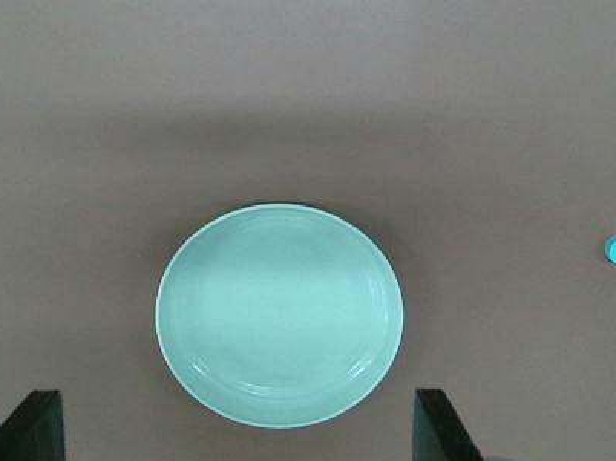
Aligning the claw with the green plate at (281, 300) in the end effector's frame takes 0.5 inches to the right and 2.7 inches down.
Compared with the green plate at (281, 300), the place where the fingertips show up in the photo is lower.
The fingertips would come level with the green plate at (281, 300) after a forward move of 12.8 inches.
